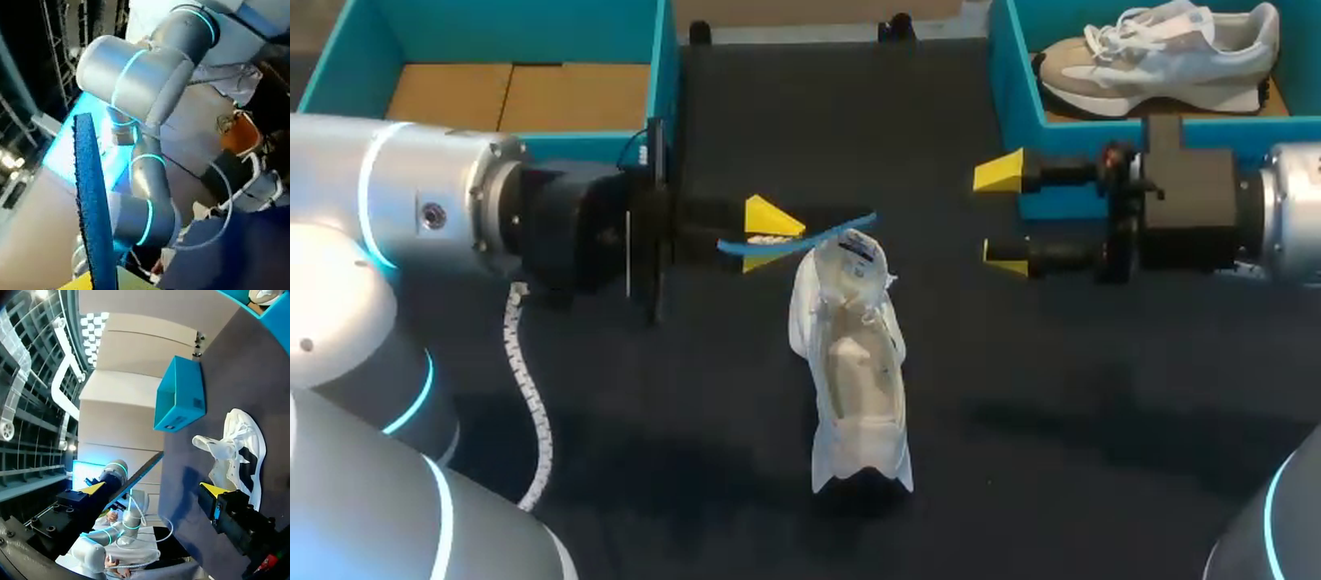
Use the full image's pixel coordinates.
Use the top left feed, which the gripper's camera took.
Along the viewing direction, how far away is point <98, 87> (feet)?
1.3

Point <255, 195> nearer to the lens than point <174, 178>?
yes

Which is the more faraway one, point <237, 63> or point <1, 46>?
point <1, 46>

